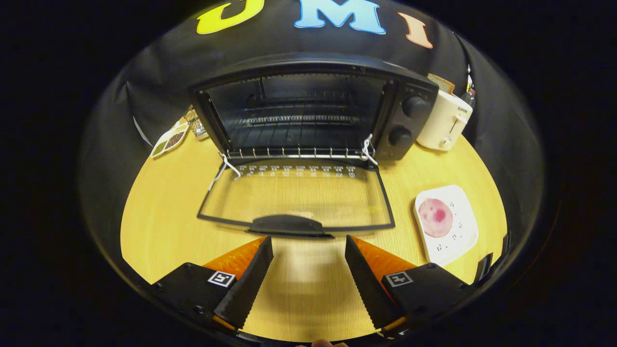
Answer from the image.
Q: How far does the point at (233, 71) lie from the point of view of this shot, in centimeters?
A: The point at (233, 71) sits about 13 centimeters away.
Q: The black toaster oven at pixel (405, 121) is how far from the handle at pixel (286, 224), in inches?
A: Roughly 10 inches in a straight line.
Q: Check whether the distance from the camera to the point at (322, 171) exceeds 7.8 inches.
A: Yes
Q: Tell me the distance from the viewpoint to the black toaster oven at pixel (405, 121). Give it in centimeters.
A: About 19 centimeters.
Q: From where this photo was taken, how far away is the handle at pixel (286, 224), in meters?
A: Maybe 0.20 meters.
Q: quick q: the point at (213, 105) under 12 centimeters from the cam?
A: No
